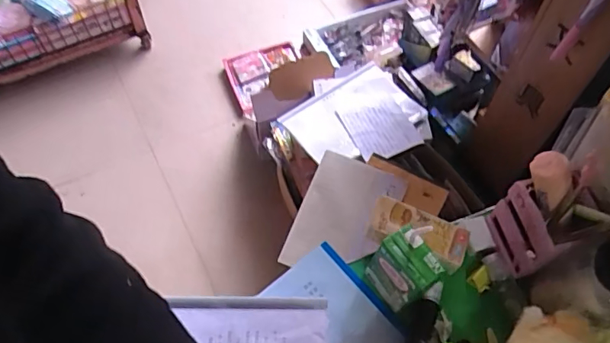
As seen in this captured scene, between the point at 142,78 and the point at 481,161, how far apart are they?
113.7cm

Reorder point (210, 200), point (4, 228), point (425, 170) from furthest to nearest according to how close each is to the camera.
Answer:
1. point (210, 200)
2. point (425, 170)
3. point (4, 228)

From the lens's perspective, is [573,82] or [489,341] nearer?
[489,341]

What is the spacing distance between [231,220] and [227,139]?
0.26 m

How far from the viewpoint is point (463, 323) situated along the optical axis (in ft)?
1.94

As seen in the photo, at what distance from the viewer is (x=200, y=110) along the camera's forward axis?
1631mm

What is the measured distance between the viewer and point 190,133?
5.304ft

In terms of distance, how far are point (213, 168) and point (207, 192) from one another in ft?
0.25

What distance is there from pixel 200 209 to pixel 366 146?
0.62 meters

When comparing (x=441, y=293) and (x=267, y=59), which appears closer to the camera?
(x=441, y=293)

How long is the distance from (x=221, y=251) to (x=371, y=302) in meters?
0.94

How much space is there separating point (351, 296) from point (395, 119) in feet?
2.23

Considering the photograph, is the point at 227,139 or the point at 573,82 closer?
the point at 573,82

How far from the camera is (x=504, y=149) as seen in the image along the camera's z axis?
111.0 cm

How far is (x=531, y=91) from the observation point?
0.97m

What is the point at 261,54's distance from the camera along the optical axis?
5.568 ft

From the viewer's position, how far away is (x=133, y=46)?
180.0 centimetres

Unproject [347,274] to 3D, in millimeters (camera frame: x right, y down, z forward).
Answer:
(52, 125, 611)

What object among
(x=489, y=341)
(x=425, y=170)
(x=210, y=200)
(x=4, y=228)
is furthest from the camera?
(x=210, y=200)

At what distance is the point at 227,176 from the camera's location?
153.8 cm

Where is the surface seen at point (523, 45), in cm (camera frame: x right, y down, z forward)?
(42.6, -24.6, 97.6)

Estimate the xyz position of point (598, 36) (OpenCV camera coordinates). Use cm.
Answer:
(48.6, -22.3, 82.8)

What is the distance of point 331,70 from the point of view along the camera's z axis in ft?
4.44
